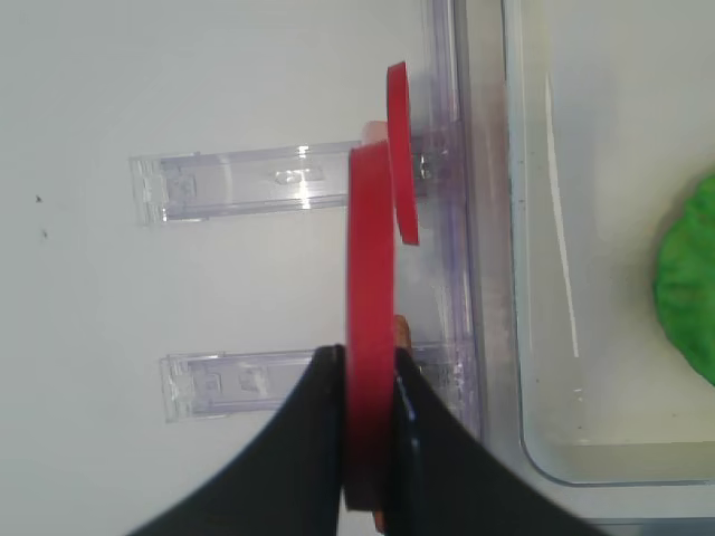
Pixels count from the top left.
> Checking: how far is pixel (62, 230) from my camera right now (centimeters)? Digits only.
31.9
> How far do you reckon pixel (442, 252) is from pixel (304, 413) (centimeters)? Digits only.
21.8
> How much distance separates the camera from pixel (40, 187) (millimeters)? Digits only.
318
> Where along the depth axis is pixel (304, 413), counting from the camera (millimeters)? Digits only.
87
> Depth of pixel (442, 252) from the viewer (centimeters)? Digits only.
29.7
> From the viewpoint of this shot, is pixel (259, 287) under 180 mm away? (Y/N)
N.
